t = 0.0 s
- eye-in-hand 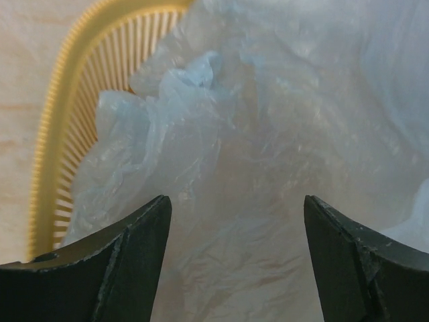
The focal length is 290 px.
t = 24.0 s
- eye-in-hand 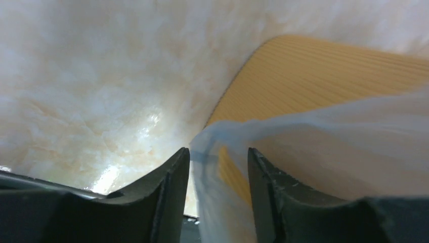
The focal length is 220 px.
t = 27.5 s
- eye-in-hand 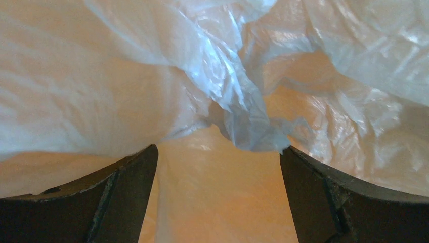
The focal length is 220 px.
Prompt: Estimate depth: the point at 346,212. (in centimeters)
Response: 7

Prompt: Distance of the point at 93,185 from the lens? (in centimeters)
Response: 8

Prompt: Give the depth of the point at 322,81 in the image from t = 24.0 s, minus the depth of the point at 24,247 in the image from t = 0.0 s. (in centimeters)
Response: -24

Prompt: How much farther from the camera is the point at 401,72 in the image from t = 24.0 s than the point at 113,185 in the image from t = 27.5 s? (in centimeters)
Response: 3

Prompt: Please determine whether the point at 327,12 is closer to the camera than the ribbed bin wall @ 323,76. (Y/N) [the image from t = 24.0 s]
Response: N

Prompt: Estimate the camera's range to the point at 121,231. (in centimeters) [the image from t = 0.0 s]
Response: 10

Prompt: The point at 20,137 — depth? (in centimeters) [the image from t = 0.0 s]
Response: 41

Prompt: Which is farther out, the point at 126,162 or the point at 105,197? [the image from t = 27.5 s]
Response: point at 126,162

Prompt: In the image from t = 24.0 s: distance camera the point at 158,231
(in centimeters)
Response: 7

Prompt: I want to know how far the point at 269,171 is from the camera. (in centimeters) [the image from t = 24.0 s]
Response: 10

